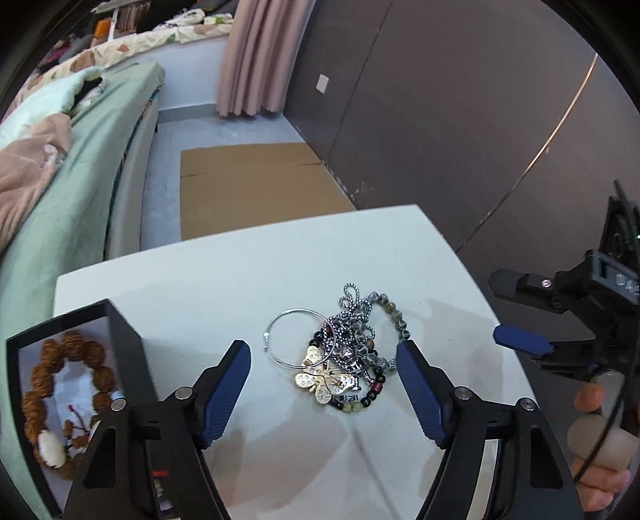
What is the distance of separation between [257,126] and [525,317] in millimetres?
1567

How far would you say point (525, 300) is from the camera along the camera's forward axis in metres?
0.105

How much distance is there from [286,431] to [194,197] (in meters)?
0.913

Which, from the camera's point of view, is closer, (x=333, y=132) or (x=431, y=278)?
(x=431, y=278)

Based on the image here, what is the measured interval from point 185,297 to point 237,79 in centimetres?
140.9

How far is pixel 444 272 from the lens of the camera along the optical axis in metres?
0.264

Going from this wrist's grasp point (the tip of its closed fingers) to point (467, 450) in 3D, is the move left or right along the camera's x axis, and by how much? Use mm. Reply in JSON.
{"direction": "right", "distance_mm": 39}

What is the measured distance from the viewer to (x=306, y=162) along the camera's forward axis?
3.644 feet

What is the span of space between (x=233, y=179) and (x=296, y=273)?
0.887 m

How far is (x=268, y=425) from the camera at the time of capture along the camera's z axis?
0.139 m

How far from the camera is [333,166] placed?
106.7 cm

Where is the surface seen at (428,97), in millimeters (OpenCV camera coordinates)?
(322, -547, 546)

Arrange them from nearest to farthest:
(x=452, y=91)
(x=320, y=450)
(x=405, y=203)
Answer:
(x=320, y=450), (x=452, y=91), (x=405, y=203)

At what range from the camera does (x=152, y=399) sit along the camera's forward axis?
0.110 m

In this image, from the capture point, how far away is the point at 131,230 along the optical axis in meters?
0.458

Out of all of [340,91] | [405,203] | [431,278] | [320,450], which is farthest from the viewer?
[340,91]

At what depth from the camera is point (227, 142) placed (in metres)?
1.073

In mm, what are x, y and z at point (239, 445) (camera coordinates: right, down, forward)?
(-53, 107, 125)

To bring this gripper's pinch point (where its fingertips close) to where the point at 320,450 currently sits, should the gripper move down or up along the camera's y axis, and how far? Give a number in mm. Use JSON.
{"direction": "down", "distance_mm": 81}

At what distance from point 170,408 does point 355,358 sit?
0.451ft

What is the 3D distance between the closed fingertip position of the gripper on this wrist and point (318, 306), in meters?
0.070

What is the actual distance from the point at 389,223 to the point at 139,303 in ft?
0.887

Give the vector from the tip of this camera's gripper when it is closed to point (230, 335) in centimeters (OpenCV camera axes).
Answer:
(-6.6, 0.6, 3.5)

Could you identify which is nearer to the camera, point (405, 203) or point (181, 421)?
point (181, 421)

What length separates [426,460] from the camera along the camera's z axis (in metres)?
0.145

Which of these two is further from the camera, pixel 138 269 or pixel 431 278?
pixel 431 278

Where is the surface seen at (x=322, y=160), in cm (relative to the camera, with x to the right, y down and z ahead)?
(0.2, -58.8, 113.3)
